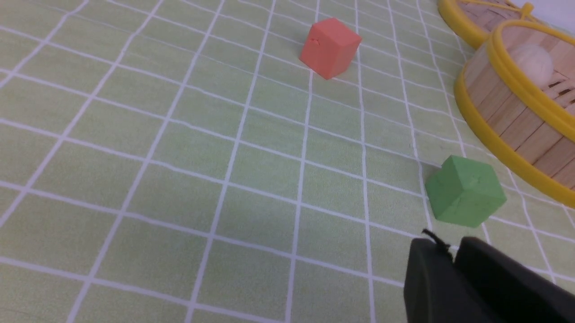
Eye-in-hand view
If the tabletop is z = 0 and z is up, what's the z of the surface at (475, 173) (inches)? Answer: about 1.3 inches
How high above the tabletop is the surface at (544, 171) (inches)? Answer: about 0.6 inches
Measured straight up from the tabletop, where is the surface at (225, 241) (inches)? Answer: about 0.0 inches
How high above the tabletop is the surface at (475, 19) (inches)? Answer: about 0.7 inches
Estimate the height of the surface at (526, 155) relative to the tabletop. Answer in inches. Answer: about 0.7 inches
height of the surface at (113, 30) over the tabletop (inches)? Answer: about 0.0 inches
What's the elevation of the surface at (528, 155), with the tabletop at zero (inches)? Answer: about 0.8 inches
